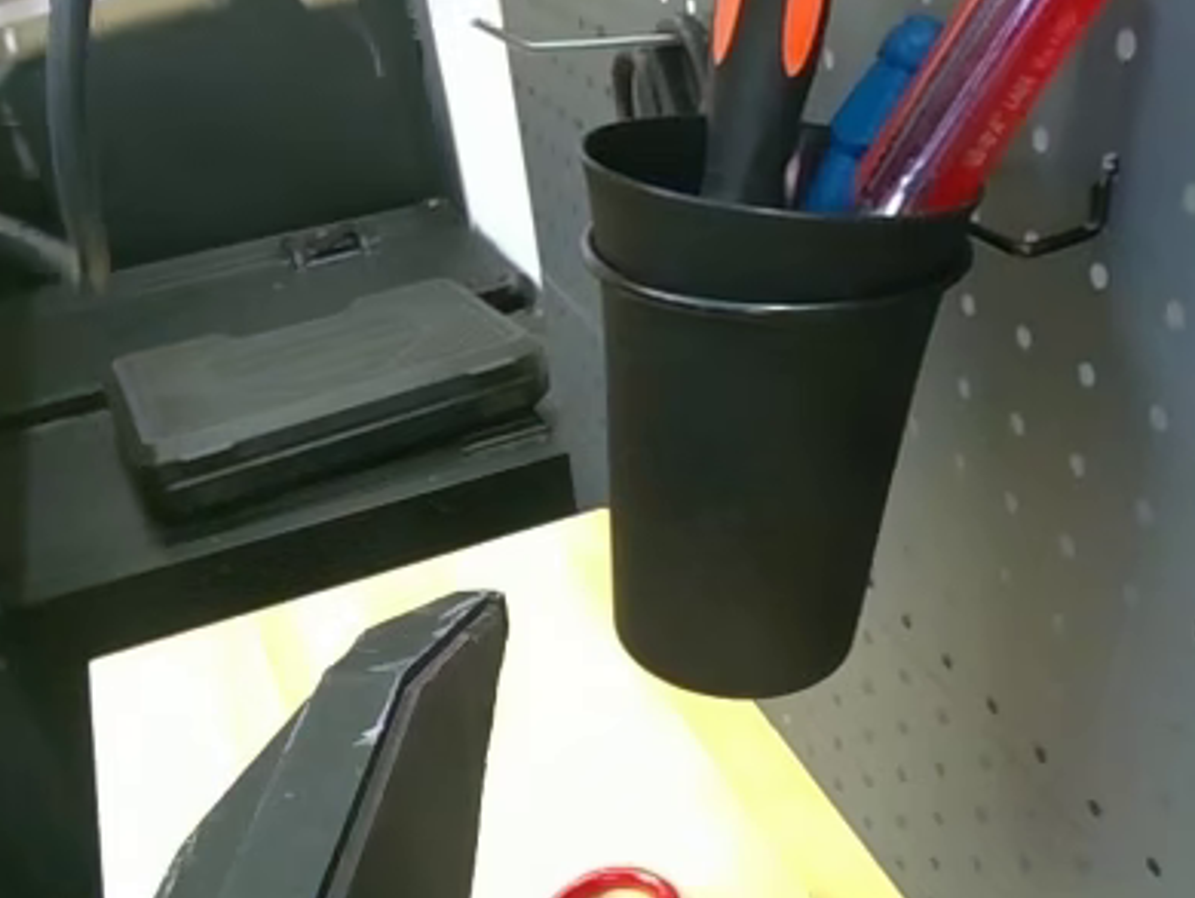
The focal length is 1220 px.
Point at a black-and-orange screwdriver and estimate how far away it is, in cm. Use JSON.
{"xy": [758, 13], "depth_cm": 25.1}
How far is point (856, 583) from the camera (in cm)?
28.5
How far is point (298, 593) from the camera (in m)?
0.948
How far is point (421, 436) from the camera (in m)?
1.002
